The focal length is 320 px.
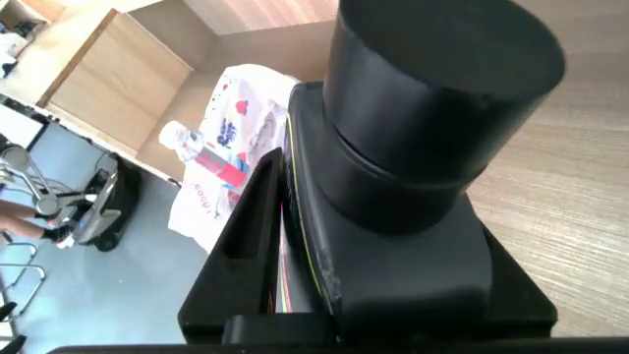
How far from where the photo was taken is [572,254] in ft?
1.035

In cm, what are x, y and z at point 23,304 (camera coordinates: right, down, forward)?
(-221.1, 99.8, 241.5)

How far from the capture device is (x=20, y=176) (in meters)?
2.081

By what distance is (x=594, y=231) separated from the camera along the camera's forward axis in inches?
12.43

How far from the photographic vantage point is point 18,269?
2.754 m

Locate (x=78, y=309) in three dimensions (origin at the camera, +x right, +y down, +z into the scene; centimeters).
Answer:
(-150.6, 86.8, 202.5)

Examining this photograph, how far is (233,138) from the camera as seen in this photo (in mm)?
654

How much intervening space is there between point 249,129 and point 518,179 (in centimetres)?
48.6

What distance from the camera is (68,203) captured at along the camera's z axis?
2.131 metres

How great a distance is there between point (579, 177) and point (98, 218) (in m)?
2.384

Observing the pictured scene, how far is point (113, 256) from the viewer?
2114mm

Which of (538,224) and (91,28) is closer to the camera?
(538,224)

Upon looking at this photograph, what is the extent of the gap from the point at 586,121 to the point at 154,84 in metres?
1.001

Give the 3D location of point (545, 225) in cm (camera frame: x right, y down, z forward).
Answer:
(24.6, 5.6, 33.9)

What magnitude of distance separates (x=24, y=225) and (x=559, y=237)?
333.1 centimetres

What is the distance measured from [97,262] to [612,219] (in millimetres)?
2628

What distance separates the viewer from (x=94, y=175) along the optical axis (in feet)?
7.544

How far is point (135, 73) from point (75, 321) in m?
1.887

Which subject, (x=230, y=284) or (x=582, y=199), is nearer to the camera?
(x=230, y=284)

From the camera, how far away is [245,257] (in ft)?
0.255

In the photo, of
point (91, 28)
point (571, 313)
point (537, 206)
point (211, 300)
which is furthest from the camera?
point (91, 28)

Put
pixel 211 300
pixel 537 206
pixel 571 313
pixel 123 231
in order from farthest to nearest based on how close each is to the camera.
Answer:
pixel 123 231 > pixel 537 206 > pixel 571 313 > pixel 211 300
